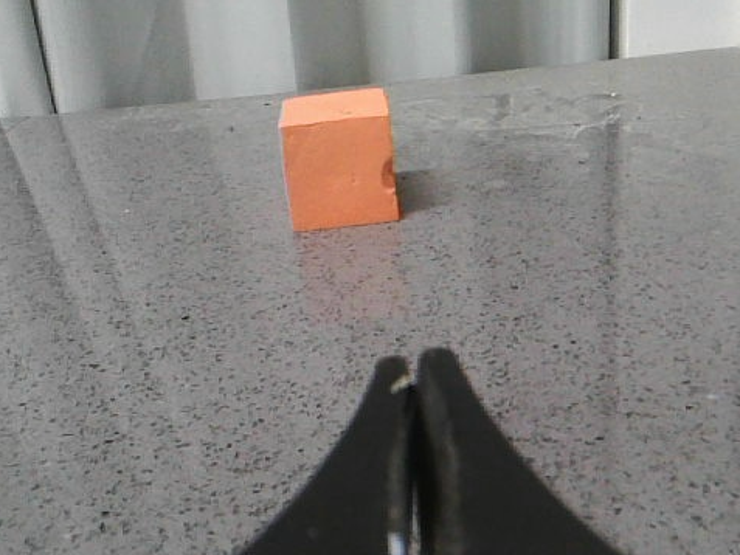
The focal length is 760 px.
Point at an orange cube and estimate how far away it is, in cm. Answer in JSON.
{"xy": [337, 160], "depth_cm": 39.5}
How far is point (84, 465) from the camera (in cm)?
24.5
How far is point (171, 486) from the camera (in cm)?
23.1
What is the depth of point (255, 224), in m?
0.423
